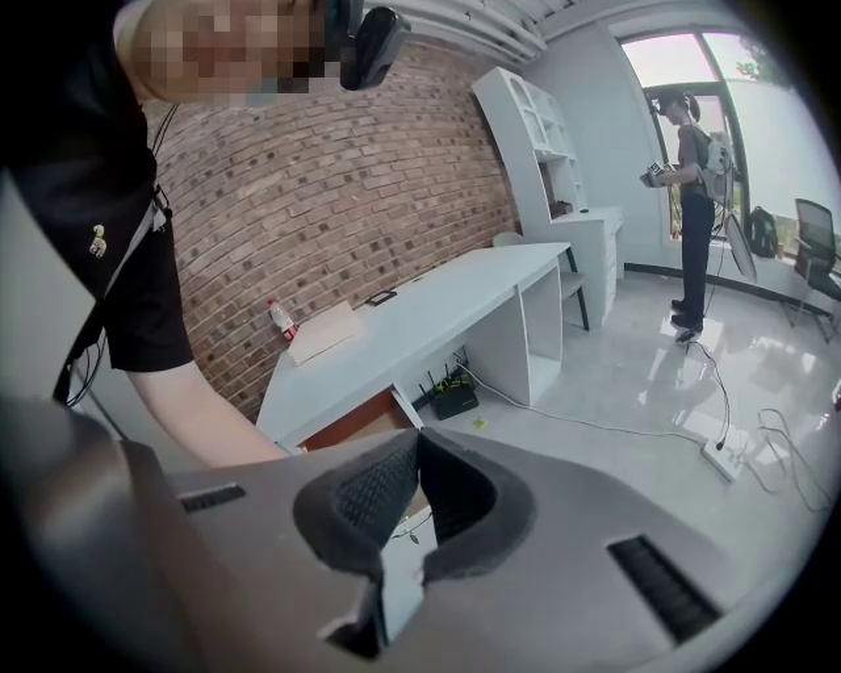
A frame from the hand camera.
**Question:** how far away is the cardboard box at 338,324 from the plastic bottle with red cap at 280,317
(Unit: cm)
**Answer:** 34 cm

